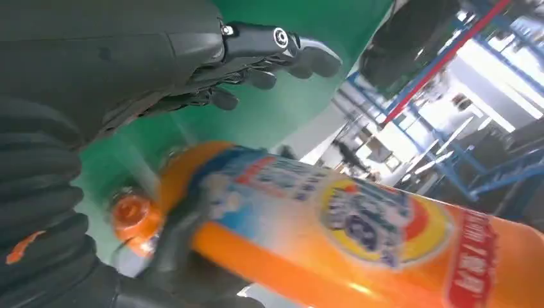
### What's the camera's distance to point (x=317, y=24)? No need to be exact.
0.43m.

